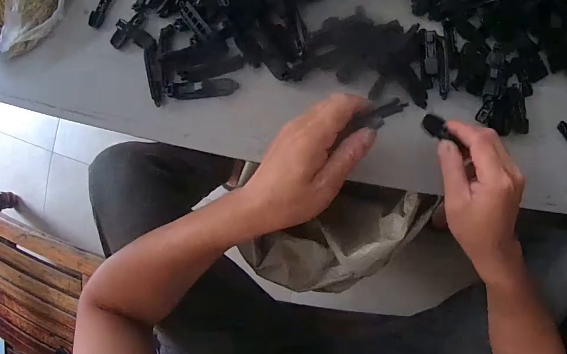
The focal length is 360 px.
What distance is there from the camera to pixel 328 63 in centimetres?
37.2

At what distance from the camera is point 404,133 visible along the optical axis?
37.9 centimetres

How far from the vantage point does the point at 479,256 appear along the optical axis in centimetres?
31.0

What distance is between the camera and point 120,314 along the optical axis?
1.133 feet

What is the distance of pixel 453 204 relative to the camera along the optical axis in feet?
0.981

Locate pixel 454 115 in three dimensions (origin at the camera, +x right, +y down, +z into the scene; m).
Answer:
(0.188, -0.068, 0.365)

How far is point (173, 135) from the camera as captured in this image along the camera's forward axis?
37.8cm

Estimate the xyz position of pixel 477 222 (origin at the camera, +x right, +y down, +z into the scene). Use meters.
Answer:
(0.171, 0.044, 0.291)

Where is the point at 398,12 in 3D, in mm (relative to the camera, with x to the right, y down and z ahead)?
(123, -186, 362)

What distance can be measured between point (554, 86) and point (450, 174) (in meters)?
0.228

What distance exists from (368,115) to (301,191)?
0.086 meters

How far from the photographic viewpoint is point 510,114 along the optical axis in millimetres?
353

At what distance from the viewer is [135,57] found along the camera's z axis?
374mm

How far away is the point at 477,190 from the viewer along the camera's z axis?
28.6cm
